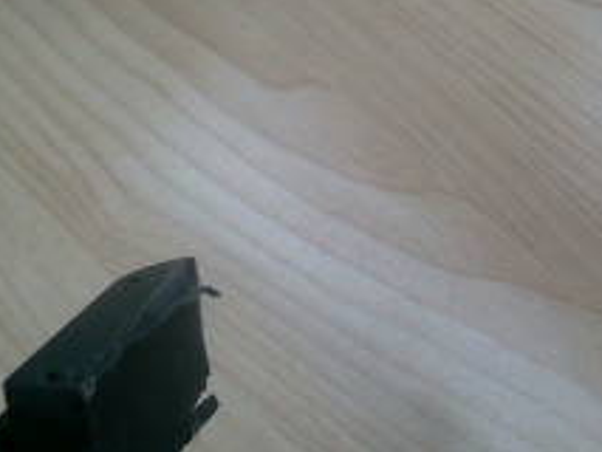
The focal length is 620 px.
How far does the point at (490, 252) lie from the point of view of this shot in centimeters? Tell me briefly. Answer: 17.5 cm.
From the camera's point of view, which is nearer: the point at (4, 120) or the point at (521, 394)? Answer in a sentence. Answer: The point at (521, 394) is closer to the camera.
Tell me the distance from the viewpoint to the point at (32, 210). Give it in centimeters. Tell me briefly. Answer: Somewhere near 17.9 cm.
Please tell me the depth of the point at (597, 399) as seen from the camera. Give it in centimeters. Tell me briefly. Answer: Maybe 15.9 cm.
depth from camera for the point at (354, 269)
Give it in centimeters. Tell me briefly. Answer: Close to 17.3 cm.
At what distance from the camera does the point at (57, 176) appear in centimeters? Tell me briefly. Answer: Estimated at 18.3 cm.
